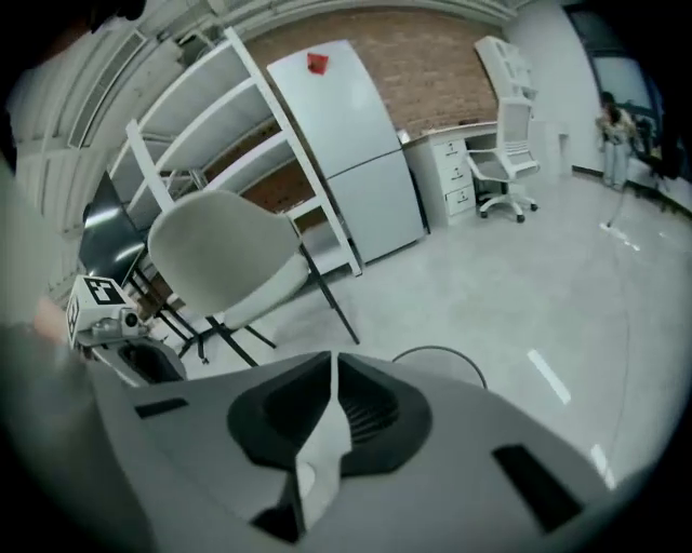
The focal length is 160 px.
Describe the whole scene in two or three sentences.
A grey gripper with black jaws fills the bottom of a wide fisheye view, with a second device carrying a black-and-white marker cube at the left. Beyond it, a beige chair with dark legs stands in front of white shelves, next to a tall two-door refrigerator with a red item on its upper door. Further back are a white desk with drawers, a white office chair, a brick wall, and a person standing near the windows at the right.
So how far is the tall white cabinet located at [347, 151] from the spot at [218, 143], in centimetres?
107.2
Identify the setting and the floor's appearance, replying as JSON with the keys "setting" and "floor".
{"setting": "indoor office-like room", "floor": "smooth, shiny, light grey"}
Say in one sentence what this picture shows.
A fisheye view from a gripper shows an indoor room with a chair, a white shelving unit, a refrigerator, a desk with an office chair, and a person in the background.
